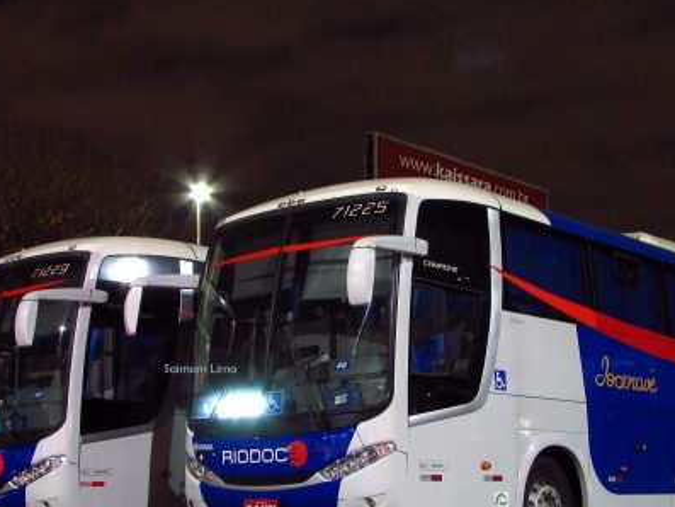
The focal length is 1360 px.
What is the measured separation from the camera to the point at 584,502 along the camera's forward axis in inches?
564

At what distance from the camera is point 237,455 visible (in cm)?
1273

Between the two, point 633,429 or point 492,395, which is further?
point 633,429

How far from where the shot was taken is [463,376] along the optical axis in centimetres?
1272

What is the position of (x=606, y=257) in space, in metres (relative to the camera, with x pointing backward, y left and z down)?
(-15.70, -3.13, 0.05)

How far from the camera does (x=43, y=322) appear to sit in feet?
50.4

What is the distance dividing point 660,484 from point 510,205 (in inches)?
167

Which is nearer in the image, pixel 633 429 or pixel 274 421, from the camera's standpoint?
pixel 274 421

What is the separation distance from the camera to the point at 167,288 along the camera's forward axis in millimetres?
15984

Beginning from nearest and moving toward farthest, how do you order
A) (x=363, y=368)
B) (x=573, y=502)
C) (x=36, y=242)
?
1. (x=363, y=368)
2. (x=573, y=502)
3. (x=36, y=242)

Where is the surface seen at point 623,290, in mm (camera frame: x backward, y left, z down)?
(-15880, -3370, 431)

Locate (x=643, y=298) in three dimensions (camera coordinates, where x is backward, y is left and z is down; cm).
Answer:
(-1632, -371, 55)

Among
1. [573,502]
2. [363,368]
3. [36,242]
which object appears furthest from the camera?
[36,242]

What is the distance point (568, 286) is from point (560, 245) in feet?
1.49

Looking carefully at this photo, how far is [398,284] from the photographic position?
12.2 metres

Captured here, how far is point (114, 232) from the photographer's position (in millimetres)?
33898

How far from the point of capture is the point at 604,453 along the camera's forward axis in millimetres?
14787

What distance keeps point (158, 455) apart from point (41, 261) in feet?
8.72

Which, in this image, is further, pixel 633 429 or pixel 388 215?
pixel 633 429

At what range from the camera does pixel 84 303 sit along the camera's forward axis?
15.3m

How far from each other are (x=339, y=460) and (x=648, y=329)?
5.70 metres

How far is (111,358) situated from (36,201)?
18321 mm

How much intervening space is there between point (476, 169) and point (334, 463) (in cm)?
1285
